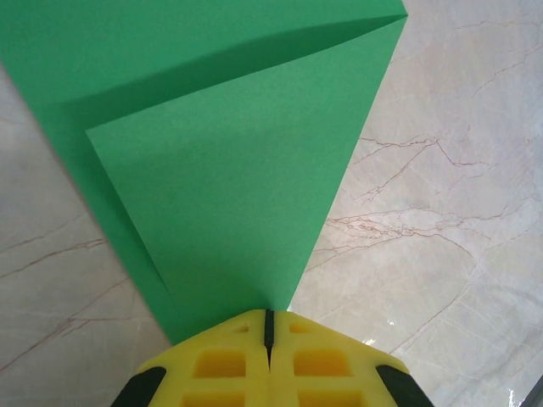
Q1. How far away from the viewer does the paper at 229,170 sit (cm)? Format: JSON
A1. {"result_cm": 8.3}

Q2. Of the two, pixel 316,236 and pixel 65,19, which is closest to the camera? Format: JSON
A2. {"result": "pixel 65,19"}

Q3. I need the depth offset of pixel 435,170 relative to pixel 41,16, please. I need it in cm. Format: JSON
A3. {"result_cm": 7.0}

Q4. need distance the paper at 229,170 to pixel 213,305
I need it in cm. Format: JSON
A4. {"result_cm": 3.5}

